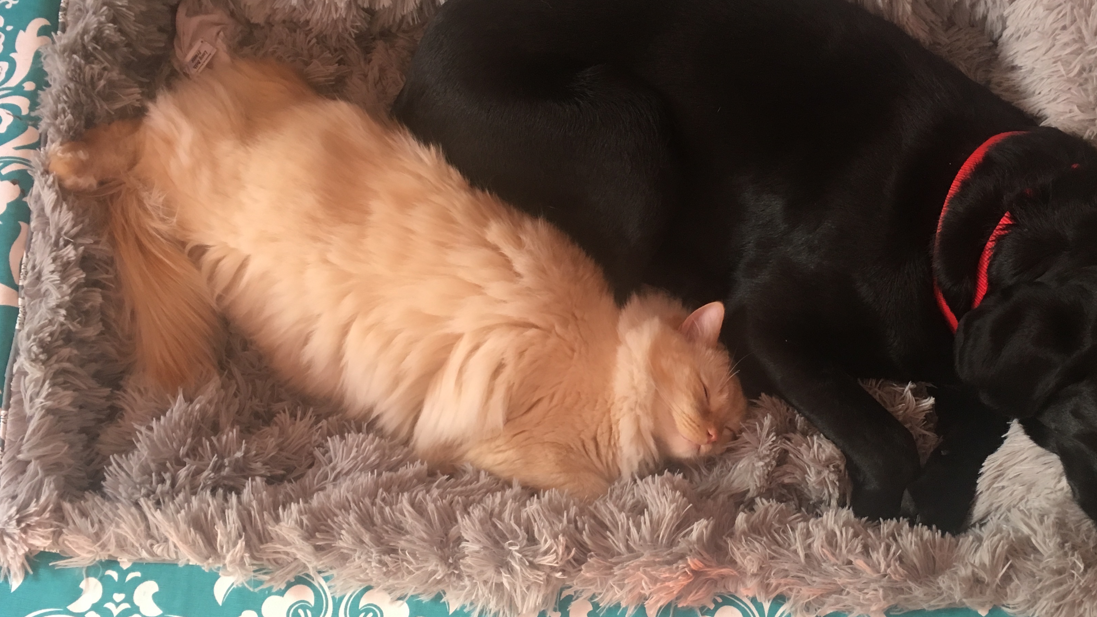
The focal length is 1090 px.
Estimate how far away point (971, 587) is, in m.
0.698
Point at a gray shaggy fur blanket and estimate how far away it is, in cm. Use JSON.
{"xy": [355, 478], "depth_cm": 74.2}
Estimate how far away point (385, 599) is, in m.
0.700
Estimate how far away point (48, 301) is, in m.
0.733
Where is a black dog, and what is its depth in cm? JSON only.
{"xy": [850, 216], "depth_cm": 76.3}
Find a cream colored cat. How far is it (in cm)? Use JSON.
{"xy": [392, 286], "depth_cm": 76.4}
